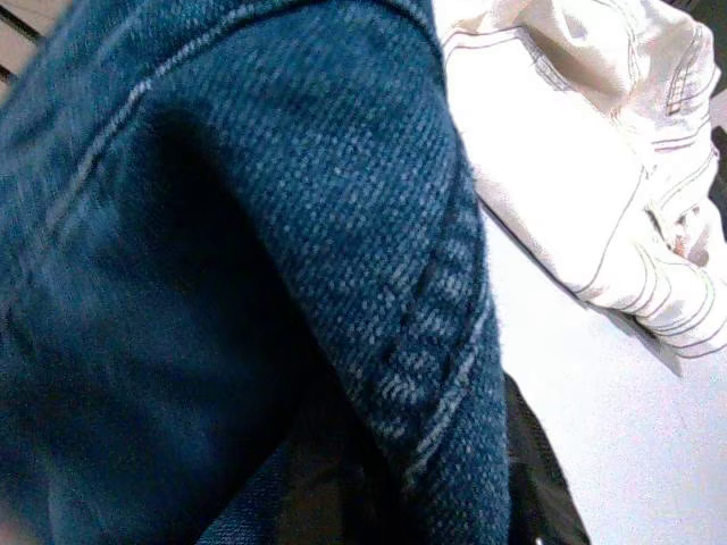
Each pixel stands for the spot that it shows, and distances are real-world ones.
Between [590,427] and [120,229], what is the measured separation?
202 mm

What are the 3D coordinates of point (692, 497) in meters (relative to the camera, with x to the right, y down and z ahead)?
(0.165, 0.112, 0.223)

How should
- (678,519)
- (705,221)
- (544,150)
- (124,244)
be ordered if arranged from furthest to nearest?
1. (705,221)
2. (544,150)
3. (678,519)
4. (124,244)

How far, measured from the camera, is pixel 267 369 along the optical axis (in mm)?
83

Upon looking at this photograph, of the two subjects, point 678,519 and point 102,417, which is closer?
point 102,417

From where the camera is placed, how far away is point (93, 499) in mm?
94

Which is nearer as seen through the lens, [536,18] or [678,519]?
[678,519]

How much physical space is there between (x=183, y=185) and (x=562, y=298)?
23.1 centimetres

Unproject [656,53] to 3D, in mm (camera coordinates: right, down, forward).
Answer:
(211, -153, 319)

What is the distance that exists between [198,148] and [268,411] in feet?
0.168

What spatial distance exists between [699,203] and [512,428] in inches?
19.44

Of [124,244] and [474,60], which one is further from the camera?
[474,60]

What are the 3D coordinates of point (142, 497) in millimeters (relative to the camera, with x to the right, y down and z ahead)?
(-43, 46, 92)

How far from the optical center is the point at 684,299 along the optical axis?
10.55 inches

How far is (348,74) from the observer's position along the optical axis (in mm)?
56

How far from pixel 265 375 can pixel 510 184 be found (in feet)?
0.643

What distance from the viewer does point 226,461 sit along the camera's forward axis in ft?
0.296

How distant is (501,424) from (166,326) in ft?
0.180

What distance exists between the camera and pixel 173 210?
6.8 cm

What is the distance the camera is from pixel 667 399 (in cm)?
26.7

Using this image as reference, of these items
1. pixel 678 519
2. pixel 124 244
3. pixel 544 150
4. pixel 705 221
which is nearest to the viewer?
pixel 124 244

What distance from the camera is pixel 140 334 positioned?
0.077 metres

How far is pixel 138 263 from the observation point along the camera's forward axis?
2.78 inches
